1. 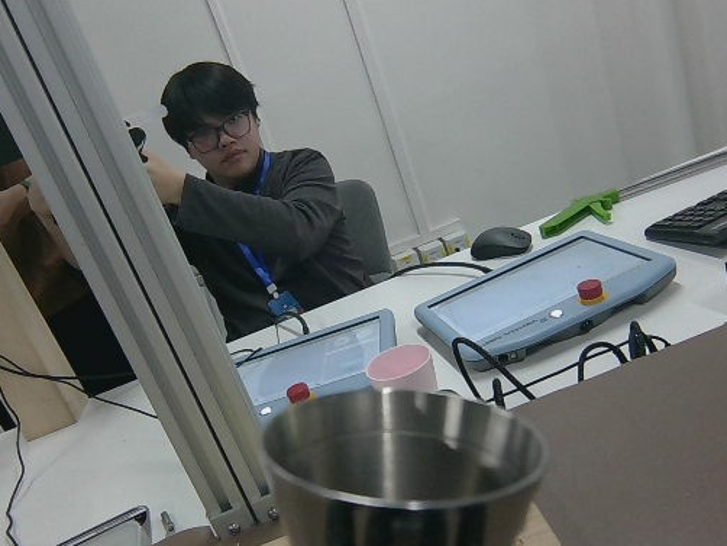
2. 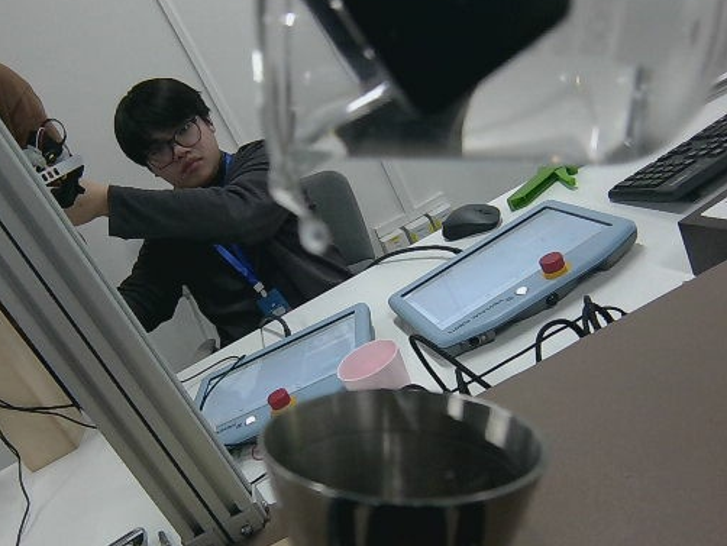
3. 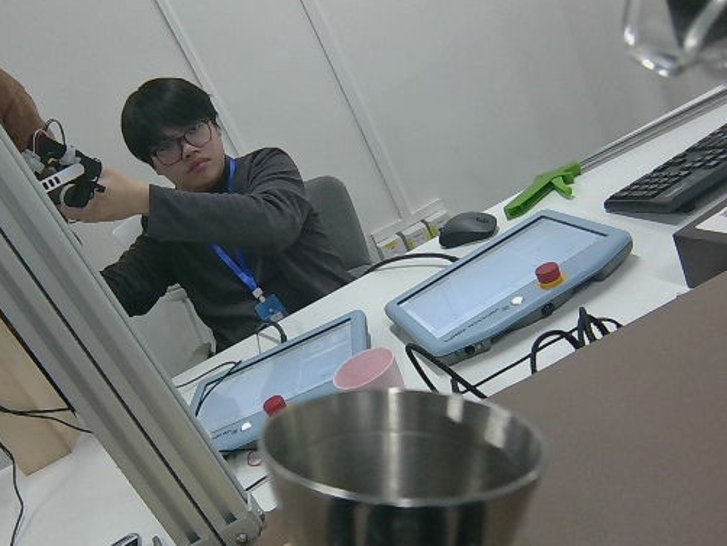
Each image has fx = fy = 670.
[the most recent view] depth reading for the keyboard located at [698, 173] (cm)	92.5
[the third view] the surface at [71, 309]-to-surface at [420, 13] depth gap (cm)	186.4
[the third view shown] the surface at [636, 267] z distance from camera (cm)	84.0
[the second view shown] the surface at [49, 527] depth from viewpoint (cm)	92.1
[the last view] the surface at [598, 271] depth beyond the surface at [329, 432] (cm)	62.1
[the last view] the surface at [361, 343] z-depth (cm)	91.6
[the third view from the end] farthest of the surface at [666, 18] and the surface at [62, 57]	surface at [666, 18]
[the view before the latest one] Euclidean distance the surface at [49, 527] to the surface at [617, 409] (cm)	81.1
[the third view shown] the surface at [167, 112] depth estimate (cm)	132.7
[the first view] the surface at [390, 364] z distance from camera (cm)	75.3
